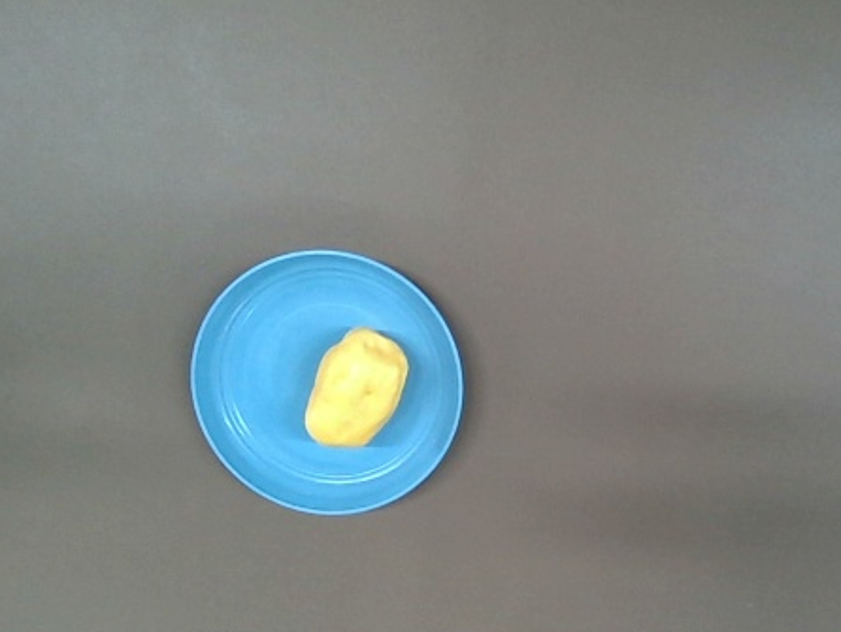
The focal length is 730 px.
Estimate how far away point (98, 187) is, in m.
0.523
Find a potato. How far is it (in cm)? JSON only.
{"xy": [357, 389], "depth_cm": 50.2}
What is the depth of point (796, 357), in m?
0.557
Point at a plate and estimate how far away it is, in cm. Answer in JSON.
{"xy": [247, 397], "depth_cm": 55.1}
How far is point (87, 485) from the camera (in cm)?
57.2
